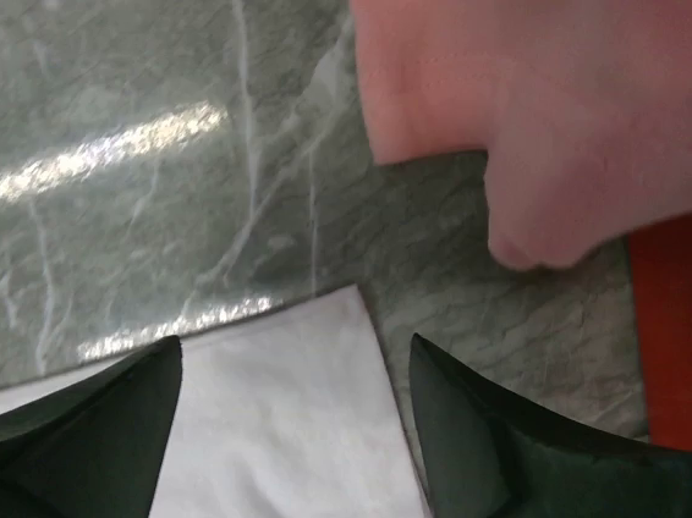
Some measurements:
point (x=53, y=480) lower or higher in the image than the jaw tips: Lower.
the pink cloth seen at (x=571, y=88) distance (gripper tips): 0.100 m.
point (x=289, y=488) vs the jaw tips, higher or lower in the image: Lower.
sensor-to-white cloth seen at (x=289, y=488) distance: 0.208 m.
